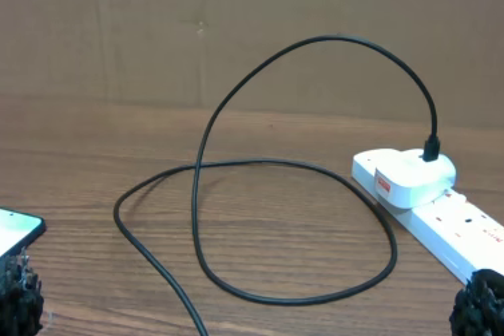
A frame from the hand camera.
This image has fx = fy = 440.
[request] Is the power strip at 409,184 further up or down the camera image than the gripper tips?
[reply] The power strip at 409,184 is further up in the camera image.
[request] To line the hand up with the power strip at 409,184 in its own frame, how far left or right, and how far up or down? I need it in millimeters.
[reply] Move the gripper 130 mm to the right and 127 mm down.
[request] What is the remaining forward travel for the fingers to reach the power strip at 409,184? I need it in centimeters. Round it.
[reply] I'd say 25 cm.
